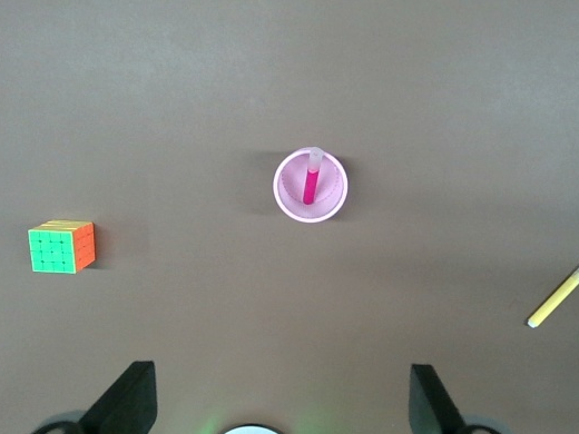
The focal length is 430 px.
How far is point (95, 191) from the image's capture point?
0.640 meters

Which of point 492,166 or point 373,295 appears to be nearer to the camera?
point 492,166

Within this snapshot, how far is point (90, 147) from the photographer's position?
0.626 metres

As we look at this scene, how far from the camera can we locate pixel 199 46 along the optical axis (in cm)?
59.0

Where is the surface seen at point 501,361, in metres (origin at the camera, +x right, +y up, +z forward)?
(0.341, -0.232, 0.669)

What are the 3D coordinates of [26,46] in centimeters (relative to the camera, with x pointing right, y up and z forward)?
(-35.4, 23.0, 60.0)

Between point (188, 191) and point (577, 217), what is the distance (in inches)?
22.54

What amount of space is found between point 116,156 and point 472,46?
516mm

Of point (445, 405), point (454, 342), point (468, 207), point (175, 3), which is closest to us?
point (445, 405)

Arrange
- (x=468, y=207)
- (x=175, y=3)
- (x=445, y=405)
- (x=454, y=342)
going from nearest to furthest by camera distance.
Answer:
(x=445, y=405) → (x=175, y=3) → (x=468, y=207) → (x=454, y=342)

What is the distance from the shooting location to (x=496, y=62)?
0.574 metres

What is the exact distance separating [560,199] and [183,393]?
659 millimetres

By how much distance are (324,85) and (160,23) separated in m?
0.232

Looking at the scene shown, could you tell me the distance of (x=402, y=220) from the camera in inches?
24.71

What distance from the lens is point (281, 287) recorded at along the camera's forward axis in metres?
0.658

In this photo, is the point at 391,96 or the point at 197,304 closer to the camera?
the point at 391,96

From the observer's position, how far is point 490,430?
0.340 feet

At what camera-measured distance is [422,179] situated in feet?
2.012

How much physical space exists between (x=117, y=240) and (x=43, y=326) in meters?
0.193

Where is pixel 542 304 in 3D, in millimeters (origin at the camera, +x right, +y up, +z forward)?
(394, -136, 645)

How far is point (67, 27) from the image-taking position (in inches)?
23.31

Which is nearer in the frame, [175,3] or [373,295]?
[175,3]

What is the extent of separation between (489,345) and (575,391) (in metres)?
0.173
